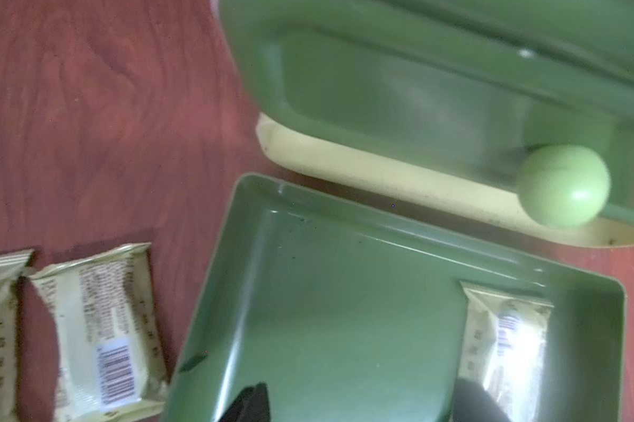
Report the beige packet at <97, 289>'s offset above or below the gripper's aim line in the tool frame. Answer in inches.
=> The up/down offset of the beige packet at <97, 289> from the tool axis, in the gripper's frame, is 1.1 in down.
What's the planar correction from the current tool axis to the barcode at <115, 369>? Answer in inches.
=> The in-plane displacement from the gripper axis to the barcode at <115, 369> amounts to 4.6 in left and 2.2 in down.
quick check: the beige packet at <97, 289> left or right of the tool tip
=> Left!
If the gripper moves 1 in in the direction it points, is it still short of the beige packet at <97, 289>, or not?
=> yes
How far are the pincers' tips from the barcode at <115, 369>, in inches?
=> The fingertips are 5.4 in from the barcode at <115, 369>.
